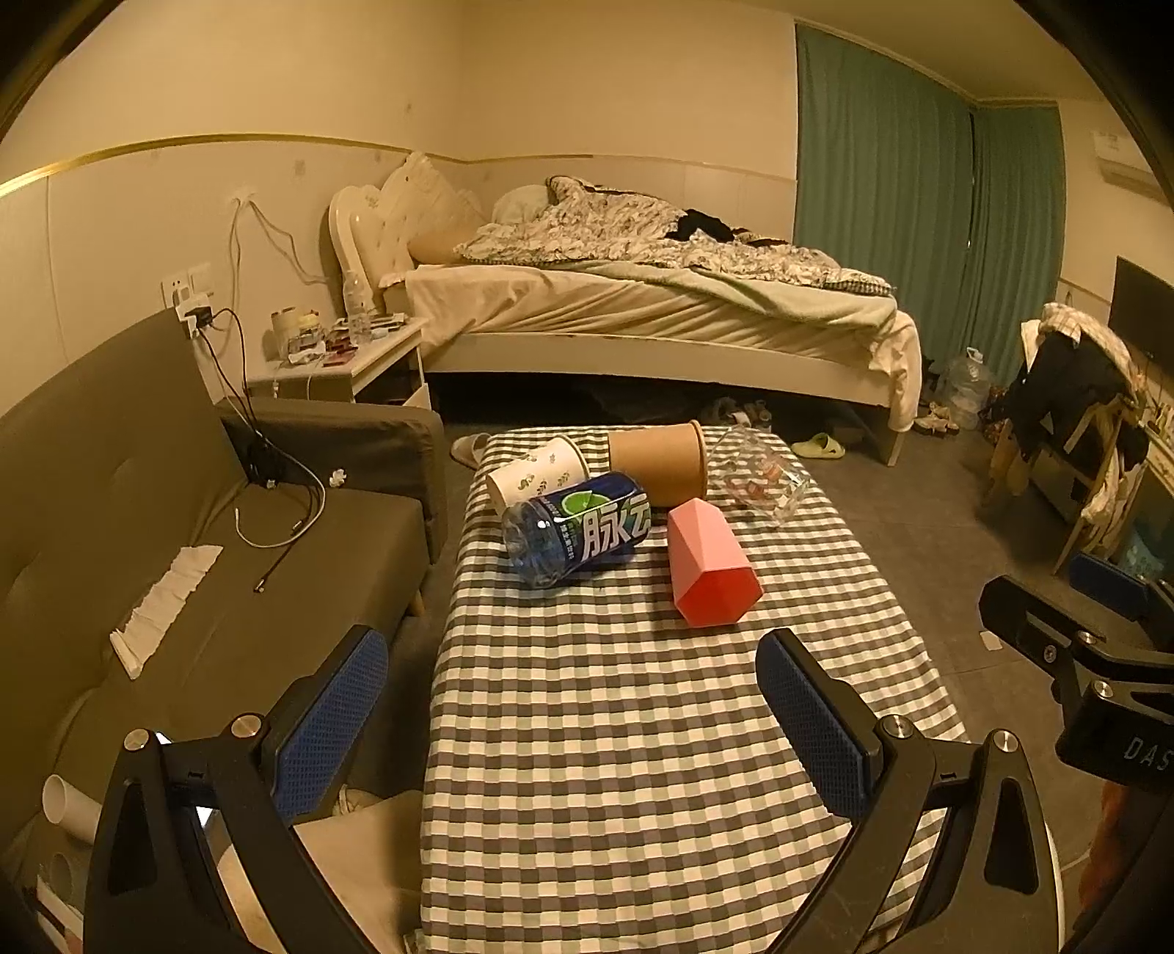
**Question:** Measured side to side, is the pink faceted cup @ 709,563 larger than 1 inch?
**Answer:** Yep

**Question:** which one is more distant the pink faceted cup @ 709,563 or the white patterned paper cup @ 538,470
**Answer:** white patterned paper cup

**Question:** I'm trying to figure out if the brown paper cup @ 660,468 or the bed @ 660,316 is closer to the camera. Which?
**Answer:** brown paper cup

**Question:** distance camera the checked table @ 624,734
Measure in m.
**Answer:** 0.260

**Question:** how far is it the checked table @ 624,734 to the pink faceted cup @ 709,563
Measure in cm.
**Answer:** 12.9

